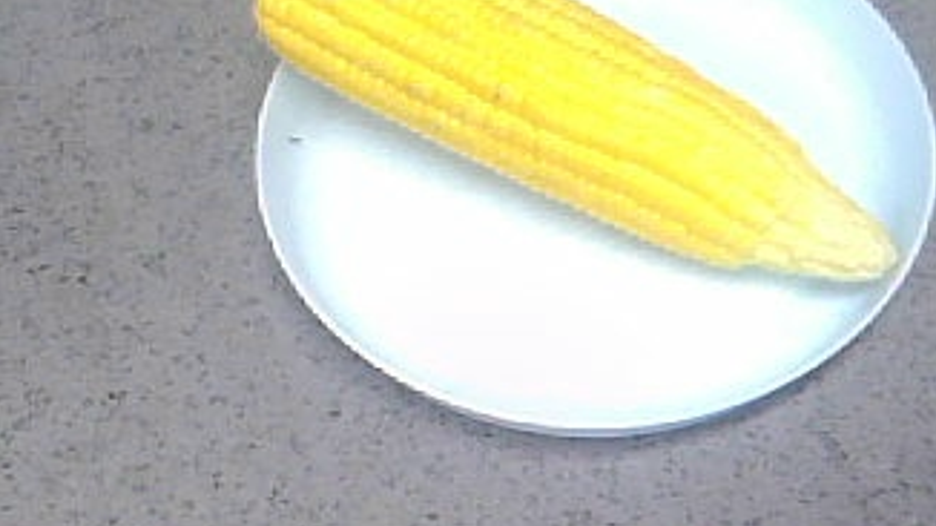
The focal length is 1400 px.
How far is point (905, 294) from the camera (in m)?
0.38
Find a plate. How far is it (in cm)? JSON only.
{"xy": [526, 317], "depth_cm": 37.2}
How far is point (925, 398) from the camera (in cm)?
36.1
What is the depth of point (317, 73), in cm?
37.6
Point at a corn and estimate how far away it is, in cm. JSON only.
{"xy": [380, 4], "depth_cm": 35.8}
